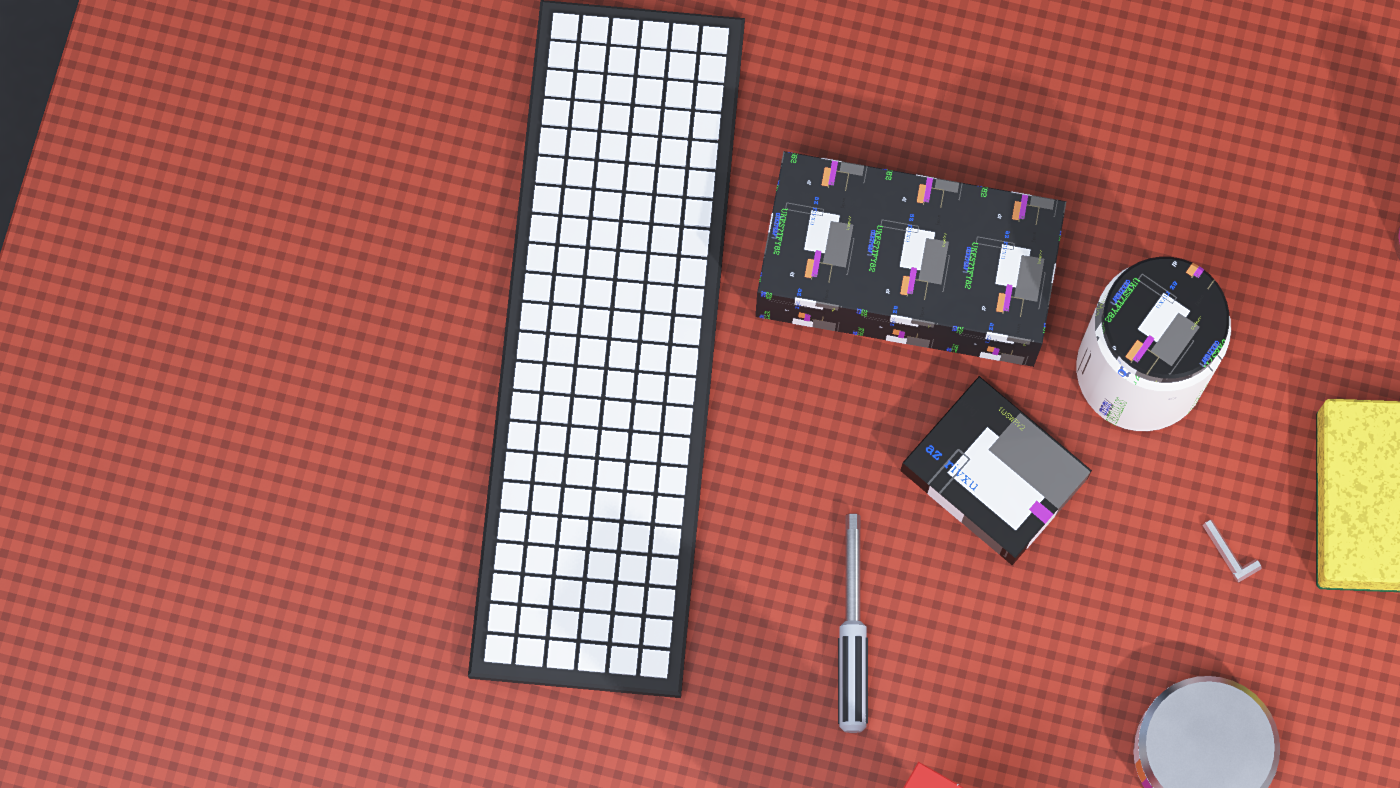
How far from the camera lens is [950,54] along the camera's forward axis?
7.890ft

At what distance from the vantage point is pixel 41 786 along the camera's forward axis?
229.6 cm

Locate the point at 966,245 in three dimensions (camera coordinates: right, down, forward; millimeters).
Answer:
(163, -91, 2312)

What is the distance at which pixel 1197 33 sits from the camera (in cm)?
240.9

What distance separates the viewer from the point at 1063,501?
231.3 cm

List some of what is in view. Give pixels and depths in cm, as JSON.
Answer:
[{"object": "jar", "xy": [1153, 343], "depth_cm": 222.4}, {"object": "box", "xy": [910, 259], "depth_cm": 231.0}]

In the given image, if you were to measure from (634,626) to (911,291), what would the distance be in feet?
0.867

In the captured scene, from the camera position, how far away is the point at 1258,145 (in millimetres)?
2392

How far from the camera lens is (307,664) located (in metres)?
2.313

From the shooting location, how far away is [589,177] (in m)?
2.367

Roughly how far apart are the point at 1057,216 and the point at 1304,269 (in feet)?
0.566

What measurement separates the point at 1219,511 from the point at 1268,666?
10.0 cm

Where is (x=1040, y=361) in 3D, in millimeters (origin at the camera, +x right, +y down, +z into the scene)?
(212, -20, 2359)

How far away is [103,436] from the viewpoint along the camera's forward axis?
7.695 ft

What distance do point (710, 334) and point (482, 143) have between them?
0.193 meters
